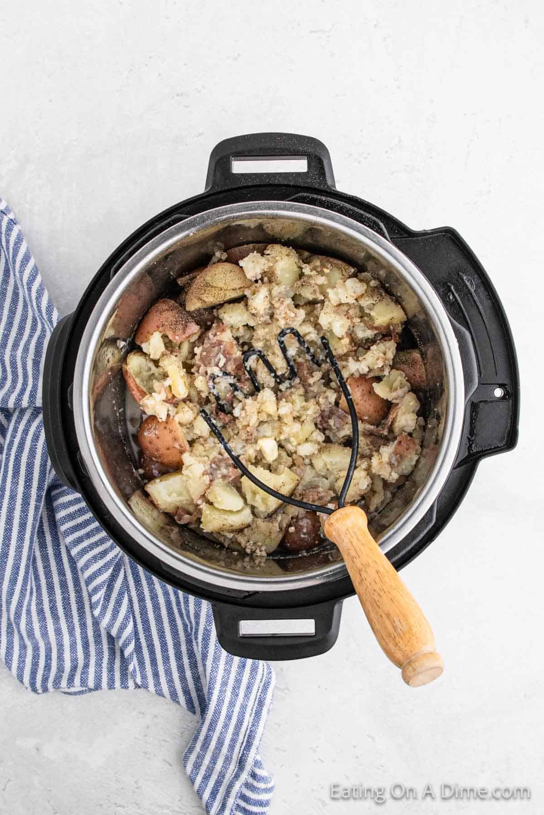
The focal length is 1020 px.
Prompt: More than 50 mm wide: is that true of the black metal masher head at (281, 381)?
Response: yes

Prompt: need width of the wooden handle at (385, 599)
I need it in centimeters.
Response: 2.6 cm

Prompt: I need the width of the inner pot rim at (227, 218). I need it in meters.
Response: 0.238 m

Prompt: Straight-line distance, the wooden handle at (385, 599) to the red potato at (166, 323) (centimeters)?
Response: 23.8 cm

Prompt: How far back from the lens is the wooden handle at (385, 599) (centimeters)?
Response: 54.8 cm

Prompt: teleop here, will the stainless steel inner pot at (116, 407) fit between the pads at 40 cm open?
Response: yes

